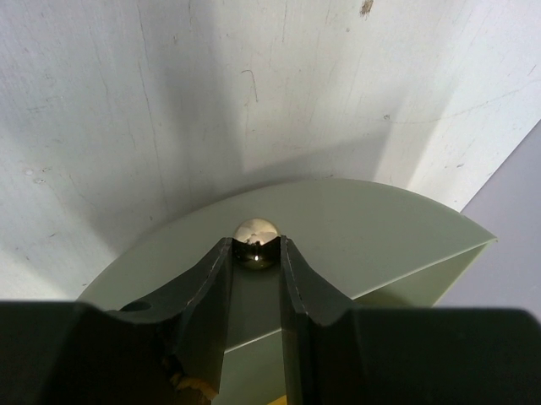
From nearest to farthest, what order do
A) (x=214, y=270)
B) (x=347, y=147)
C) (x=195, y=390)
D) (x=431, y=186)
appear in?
(x=195, y=390), (x=214, y=270), (x=347, y=147), (x=431, y=186)

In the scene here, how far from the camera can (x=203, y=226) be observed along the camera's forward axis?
0.163 meters

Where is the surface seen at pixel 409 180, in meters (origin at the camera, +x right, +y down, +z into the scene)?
(0.113, -0.022, 0.268)

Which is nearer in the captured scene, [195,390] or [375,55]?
[195,390]

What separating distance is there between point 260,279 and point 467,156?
0.741 feet

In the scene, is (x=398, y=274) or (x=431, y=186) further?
(x=431, y=186)

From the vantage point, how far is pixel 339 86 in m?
0.165

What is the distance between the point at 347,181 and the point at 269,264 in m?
0.071

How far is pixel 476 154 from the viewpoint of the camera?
281 millimetres

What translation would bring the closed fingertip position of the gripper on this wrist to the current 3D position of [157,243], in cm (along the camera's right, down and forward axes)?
(-4.8, 0.1, 1.1)

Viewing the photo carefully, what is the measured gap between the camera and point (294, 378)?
71 millimetres

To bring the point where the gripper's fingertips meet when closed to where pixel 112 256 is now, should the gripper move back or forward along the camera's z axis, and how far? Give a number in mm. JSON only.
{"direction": "forward", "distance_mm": 46}

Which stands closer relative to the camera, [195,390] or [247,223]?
[195,390]

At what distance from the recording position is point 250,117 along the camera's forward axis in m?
0.158

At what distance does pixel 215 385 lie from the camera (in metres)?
0.102

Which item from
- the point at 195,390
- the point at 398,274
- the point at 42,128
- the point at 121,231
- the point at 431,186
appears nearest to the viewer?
the point at 195,390

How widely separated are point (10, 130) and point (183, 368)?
113 millimetres

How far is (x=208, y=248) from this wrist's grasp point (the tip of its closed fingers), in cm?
2.3

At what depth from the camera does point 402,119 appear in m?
0.205

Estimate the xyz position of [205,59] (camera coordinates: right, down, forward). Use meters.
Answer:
(-0.025, -0.058, 0.128)

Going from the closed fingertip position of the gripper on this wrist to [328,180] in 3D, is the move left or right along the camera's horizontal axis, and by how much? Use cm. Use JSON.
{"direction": "right", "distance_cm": 3.9}

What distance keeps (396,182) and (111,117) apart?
21.1 centimetres

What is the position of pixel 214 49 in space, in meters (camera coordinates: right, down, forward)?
(-0.022, -0.061, 0.126)

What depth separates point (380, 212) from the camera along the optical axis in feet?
0.562

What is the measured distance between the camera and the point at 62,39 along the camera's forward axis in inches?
4.13

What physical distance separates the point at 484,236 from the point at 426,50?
0.324 feet

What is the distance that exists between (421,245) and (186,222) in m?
0.114
